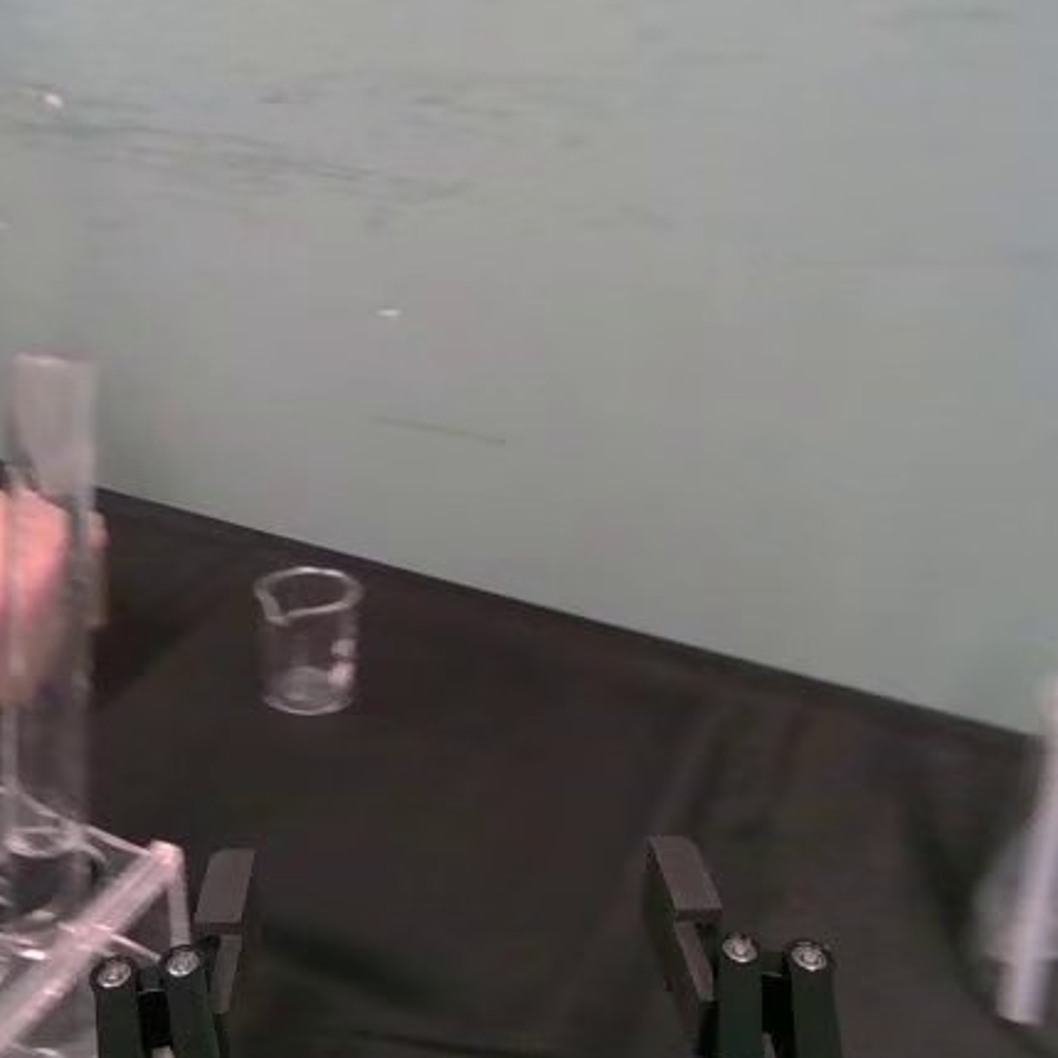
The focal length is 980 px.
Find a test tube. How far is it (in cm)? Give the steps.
Position in the image: (50, 462)
Edge pixels: (43, 861), (52, 358)
Span in the image = √((52 - 43)² + (861 - 358)²) = 503 px
Actual span ≈ 11.1 cm
Depth = focal length · actual span / span in the image = 980 · 11.1 / 503 = 21.6 cm
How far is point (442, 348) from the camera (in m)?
0.758
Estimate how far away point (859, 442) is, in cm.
65.3
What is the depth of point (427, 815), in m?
0.348
